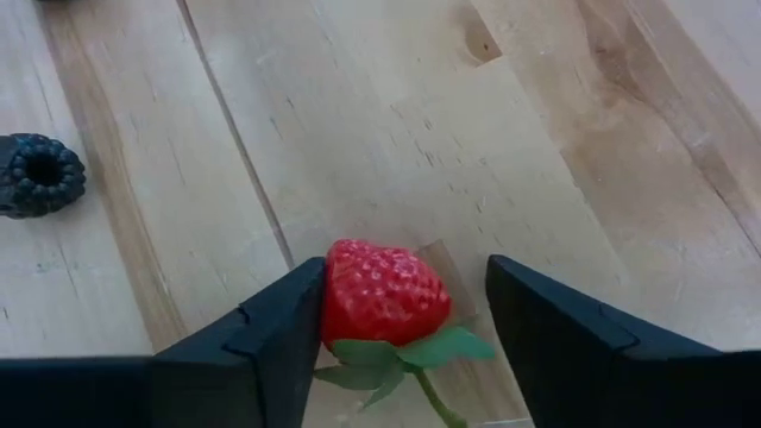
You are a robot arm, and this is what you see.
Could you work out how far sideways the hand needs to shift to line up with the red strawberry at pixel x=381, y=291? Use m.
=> Left 0.010 metres
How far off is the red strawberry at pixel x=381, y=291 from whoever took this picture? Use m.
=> 0.084 metres
